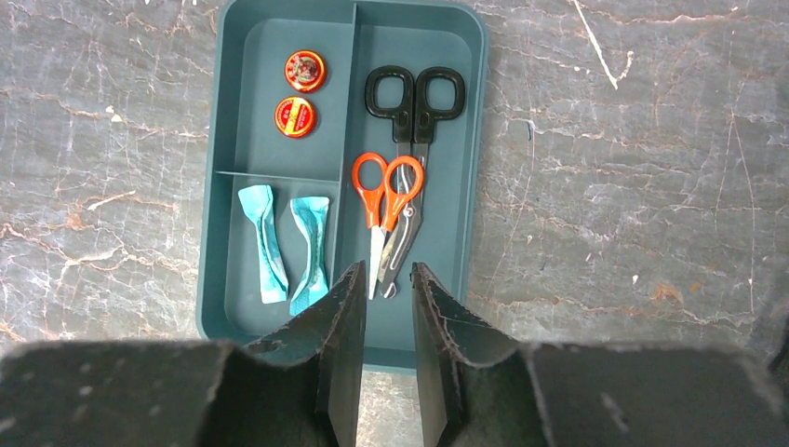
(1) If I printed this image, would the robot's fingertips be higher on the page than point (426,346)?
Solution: Yes
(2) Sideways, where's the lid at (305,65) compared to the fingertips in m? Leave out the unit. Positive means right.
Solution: -0.05
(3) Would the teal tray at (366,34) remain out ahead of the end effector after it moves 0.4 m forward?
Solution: No
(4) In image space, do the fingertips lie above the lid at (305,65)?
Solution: No
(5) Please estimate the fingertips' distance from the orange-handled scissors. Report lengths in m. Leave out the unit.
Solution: 0.11
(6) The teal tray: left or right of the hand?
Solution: left
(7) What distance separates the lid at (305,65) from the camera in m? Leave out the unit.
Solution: 0.25
